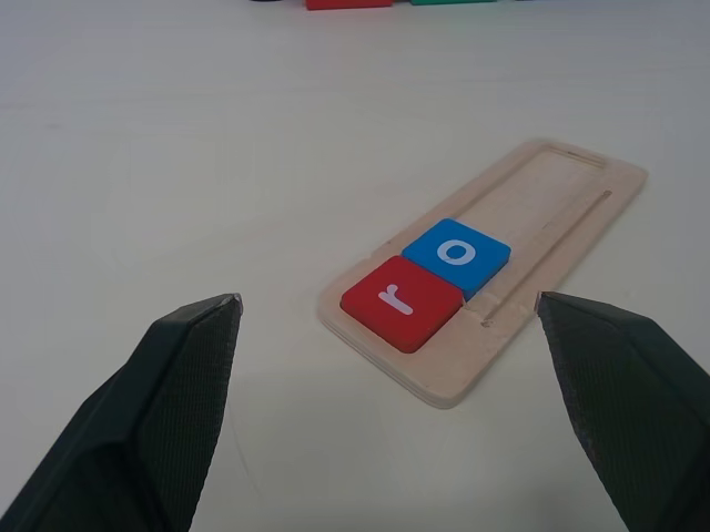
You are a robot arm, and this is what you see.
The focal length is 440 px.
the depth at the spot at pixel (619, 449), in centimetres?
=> 7.3
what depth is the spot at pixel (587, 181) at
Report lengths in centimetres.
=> 21.7
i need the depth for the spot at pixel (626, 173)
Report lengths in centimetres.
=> 22.2
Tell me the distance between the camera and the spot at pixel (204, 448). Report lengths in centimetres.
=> 7.9
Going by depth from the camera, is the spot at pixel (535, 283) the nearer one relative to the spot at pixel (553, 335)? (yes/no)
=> no
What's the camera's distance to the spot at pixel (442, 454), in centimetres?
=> 11.9
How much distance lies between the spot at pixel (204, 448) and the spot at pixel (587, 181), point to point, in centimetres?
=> 21.3
